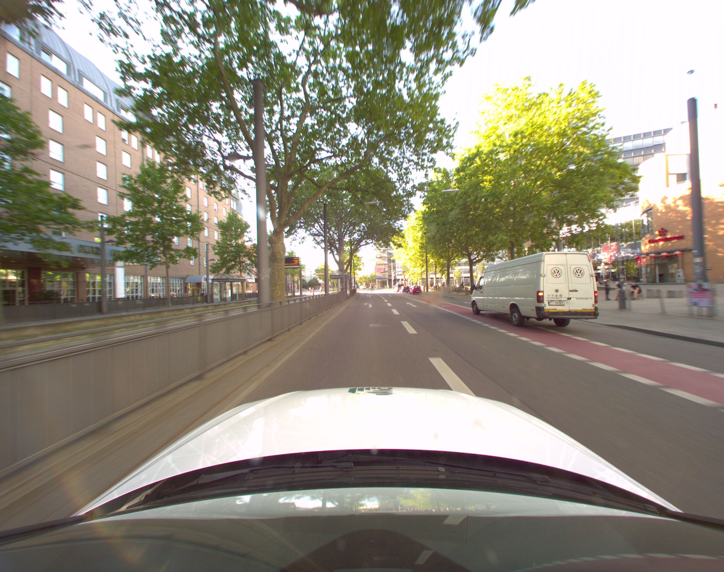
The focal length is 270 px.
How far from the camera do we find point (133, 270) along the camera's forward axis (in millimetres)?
33847

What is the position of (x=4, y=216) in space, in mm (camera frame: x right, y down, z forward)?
(-29060, -5402, 21711)

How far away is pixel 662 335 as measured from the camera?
26.7ft

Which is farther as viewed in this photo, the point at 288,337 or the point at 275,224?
the point at 275,224

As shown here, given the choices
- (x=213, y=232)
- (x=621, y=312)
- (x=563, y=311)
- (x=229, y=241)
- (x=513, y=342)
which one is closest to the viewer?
(x=513, y=342)

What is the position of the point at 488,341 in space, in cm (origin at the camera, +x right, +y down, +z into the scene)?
(328, 153, 732)

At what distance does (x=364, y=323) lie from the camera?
36.7ft

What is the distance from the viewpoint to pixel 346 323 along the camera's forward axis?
36.7 feet

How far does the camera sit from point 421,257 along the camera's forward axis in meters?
59.5

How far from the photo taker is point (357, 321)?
1201 centimetres

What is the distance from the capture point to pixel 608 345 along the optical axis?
6.82 metres

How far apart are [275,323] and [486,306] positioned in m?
9.80

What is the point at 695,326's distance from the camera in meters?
8.54

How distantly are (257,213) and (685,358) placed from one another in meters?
10.1

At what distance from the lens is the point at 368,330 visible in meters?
9.30

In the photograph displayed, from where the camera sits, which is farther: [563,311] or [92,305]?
[92,305]

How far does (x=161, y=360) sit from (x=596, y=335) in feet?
34.8

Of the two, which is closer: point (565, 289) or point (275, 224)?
point (565, 289)

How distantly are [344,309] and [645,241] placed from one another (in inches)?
1650

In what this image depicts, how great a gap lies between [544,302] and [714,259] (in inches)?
1453

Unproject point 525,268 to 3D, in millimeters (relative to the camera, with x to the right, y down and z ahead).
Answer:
(5637, -561, 9630)

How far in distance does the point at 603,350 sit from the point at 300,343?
7279 mm

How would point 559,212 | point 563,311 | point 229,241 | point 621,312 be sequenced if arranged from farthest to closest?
point 229,241
point 559,212
point 621,312
point 563,311
